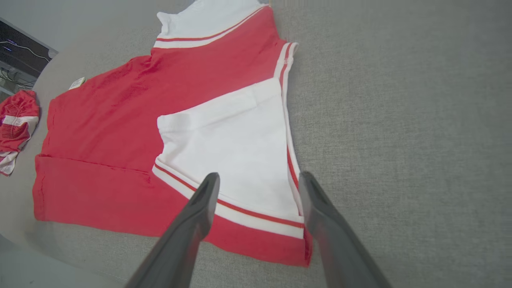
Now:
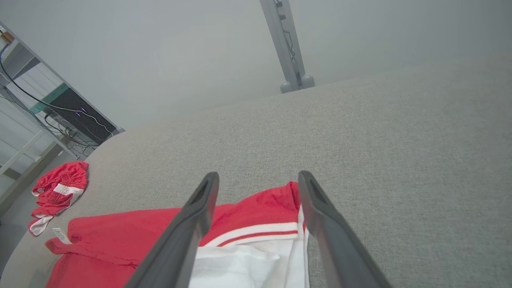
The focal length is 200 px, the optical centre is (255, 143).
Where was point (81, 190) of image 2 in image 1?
[36, 117]
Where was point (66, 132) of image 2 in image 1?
[4, 75]
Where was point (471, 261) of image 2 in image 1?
[463, 85]
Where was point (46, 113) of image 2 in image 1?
out of view
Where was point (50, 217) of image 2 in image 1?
[15, 154]
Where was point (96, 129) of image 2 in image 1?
[37, 62]
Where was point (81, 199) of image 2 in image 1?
[39, 127]
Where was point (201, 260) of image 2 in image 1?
[179, 139]
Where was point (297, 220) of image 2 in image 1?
[276, 78]
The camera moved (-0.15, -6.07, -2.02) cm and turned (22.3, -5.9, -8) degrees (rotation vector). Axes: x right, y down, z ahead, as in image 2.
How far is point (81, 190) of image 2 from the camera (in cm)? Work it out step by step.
Match in image 1: (36, 117)
Lens distortion: too large to triangulate
Depth by eye ≈ 44.4 cm
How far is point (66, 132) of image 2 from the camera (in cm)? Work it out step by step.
Match in image 1: (4, 75)
Lens distortion: too large to triangulate
Depth by eye ≈ 140.4 cm
